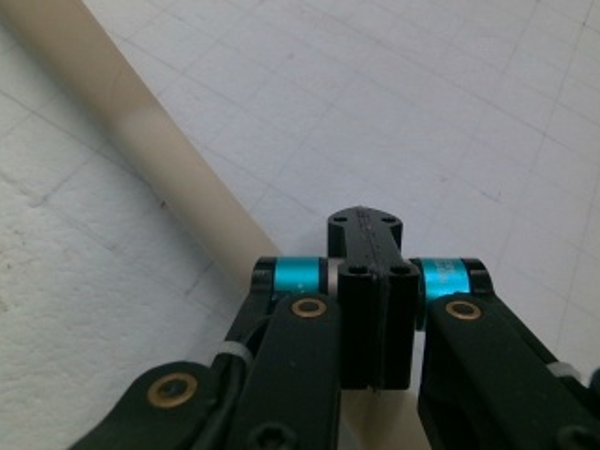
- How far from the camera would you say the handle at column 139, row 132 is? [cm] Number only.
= 11.5
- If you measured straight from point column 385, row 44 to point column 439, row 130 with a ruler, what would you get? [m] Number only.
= 0.044
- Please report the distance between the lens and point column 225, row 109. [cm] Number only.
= 13.4
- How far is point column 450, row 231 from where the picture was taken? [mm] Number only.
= 125
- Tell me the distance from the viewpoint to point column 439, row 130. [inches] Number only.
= 5.6
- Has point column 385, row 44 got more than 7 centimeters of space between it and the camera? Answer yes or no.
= yes
